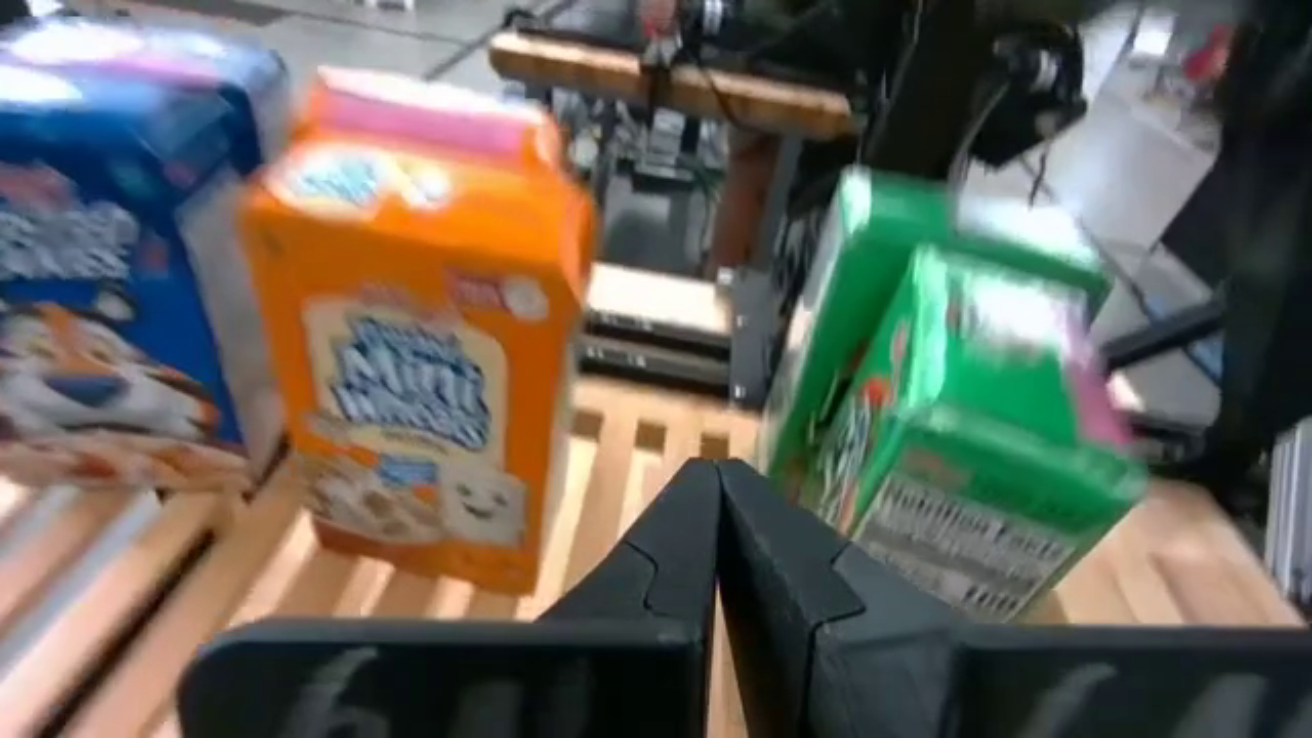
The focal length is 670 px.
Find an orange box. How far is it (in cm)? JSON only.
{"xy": [421, 247], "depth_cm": 14.2}
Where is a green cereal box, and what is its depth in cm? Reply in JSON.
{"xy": [976, 474], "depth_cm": 12.3}
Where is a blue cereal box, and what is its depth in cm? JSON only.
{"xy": [138, 396], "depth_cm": 19.6}
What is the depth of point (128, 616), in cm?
19.0
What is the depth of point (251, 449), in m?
0.217
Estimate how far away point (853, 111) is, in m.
1.381
